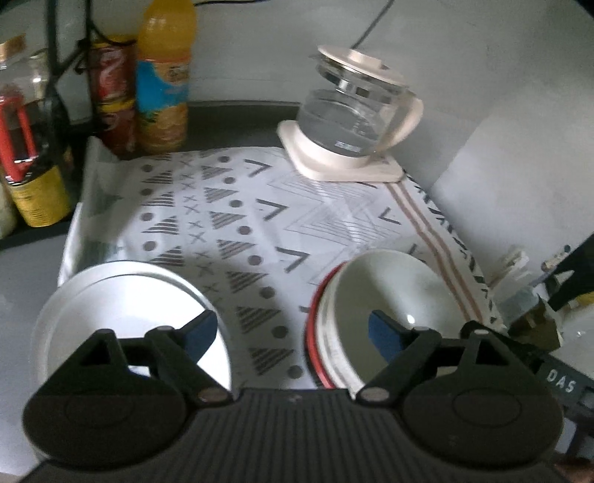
(1) I need to know which is nearer the camera, the white plate seen at x=123, y=297 or the spot at pixel x=465, y=127. Answer in a sentence.
Solution: Looking at the white plate seen at x=123, y=297 and the spot at pixel x=465, y=127, the camera sits closer to the white plate seen at x=123, y=297.
(2) The red can seen at x=111, y=93: less than 0.1 meters from camera? Reply YES or NO.
Solution: NO
(3) Depth reading at the orange drink bottle seen at x=163, y=74 in m? Answer in a sentence.
Solution: In this image, the depth of the orange drink bottle seen at x=163, y=74 is roughly 0.284 meters.
(4) For this image, determine the depth of the patterned cloth seen at x=241, y=223. (Unit: m) Answer in a sentence.
Solution: The image puts the patterned cloth seen at x=241, y=223 at a depth of 0.362 meters.
